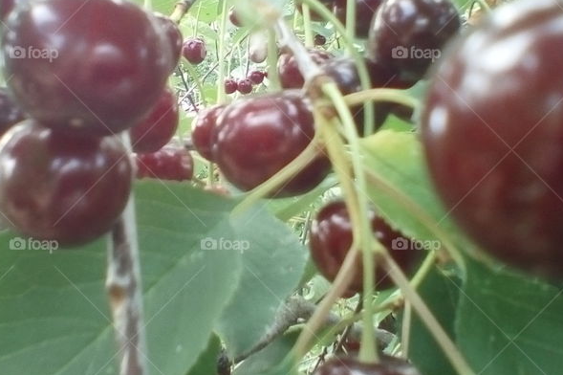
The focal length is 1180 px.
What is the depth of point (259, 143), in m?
0.181
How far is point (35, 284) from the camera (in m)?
0.173
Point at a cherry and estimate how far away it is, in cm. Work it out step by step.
Pixel: (85, 61)
Opposite edges: (3, 40), (165, 78)
Apparent size = √((165 − 3)² + (78 − 40)²) = 166 px
True size ≈ 2.1 cm
Distance from the camera = focal length × true size / apparent size = 1180 × 2.1 / 166 = 14.9 cm
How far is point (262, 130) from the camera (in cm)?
18.1
